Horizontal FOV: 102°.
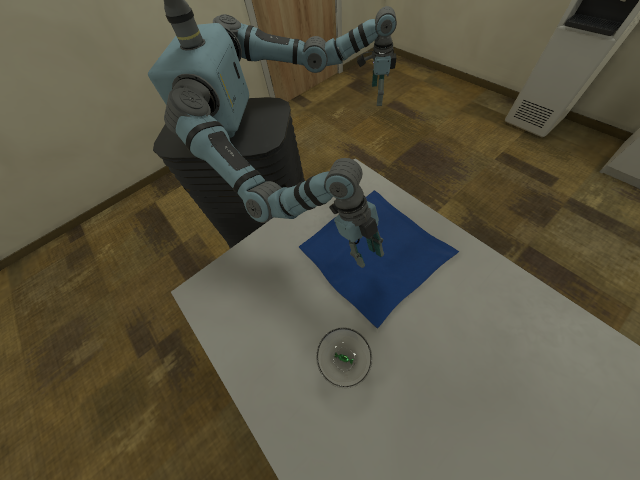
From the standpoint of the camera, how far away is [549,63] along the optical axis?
1.656 metres

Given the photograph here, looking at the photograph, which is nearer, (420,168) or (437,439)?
(437,439)

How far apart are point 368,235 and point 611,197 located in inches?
81.32

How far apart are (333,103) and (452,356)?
240.8 cm

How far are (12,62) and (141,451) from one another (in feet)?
6.544

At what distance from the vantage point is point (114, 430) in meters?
1.241

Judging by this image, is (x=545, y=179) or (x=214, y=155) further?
(x=545, y=179)

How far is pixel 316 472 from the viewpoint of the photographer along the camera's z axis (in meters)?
0.520

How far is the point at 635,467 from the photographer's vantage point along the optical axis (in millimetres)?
481

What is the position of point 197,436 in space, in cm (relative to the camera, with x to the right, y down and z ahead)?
(-56.5, 90.6, 119.7)

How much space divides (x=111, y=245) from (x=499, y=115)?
313.3 cm

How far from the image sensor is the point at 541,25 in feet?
6.019

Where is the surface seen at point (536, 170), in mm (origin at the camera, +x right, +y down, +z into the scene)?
(1502, -482, 1802)

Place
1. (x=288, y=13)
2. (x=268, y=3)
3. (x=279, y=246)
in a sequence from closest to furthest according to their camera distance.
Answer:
(x=279, y=246) < (x=268, y=3) < (x=288, y=13)

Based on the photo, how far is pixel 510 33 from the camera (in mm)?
1986

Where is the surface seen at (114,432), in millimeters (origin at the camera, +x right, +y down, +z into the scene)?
(-978, 917, 1237)

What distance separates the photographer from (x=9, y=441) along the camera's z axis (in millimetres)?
1259

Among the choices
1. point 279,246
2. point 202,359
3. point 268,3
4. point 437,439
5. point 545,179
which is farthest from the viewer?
point 268,3

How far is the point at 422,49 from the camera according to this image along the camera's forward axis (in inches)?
100.54

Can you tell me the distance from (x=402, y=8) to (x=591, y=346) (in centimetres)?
307.9

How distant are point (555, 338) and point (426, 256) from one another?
0.332 meters

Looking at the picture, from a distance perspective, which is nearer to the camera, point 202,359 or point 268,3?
point 202,359

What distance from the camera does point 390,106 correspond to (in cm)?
233.0
